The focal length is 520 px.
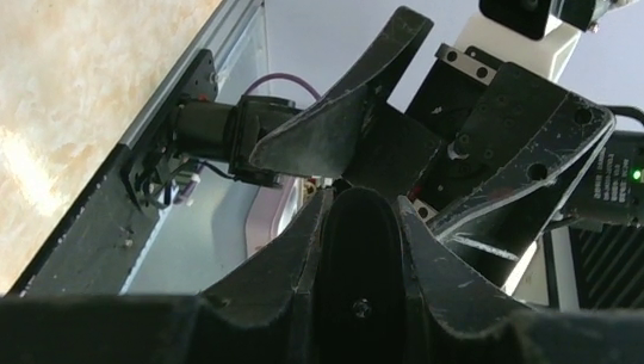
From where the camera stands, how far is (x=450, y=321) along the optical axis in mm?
68

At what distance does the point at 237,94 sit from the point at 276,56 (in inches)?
6.09

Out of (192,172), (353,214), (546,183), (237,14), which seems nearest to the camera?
(353,214)

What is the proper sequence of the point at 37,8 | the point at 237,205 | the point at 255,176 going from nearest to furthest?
the point at 37,8 < the point at 255,176 < the point at 237,205

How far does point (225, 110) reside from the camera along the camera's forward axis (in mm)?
524

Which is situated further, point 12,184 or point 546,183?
point 12,184

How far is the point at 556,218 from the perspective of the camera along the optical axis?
0.300 m

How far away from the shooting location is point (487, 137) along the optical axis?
0.249 m

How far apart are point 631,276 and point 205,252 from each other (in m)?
3.921

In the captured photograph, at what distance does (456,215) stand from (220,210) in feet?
1.931

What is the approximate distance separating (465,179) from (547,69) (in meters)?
0.070

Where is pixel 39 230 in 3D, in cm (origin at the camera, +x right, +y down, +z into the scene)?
(-19.9, 3.4, 38.2)

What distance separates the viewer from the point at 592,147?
0.219m

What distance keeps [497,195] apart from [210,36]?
0.483 meters

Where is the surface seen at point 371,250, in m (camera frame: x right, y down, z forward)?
(0.008, 0.011, 0.084)

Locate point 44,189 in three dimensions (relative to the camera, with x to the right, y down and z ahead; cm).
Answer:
(-19.5, 0.4, 37.8)

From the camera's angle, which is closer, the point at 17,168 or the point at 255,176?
the point at 17,168

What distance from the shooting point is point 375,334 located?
81 millimetres

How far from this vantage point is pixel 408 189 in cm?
27.1

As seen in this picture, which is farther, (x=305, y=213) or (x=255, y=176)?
(x=255, y=176)

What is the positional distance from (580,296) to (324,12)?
14.977 feet

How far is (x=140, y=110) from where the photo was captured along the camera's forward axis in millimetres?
485

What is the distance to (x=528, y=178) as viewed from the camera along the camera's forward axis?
0.692 ft
